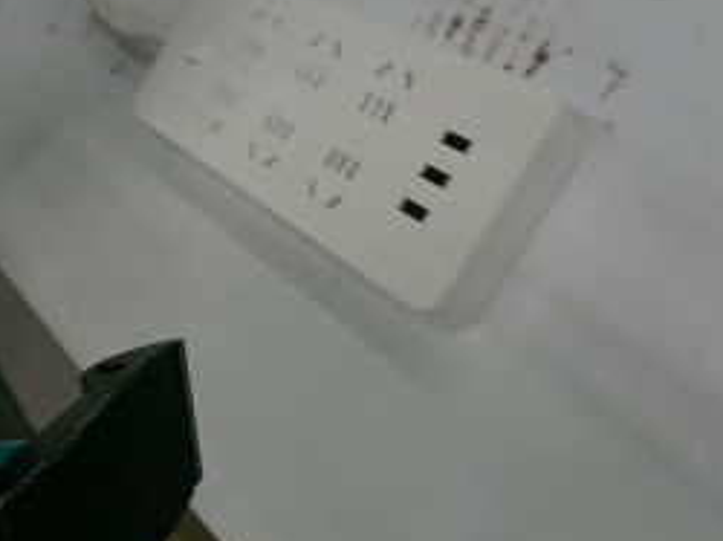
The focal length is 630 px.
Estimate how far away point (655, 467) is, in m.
0.20
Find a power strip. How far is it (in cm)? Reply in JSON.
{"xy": [403, 148], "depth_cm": 23.0}
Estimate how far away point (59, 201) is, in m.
0.38
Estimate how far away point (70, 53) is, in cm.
40.9
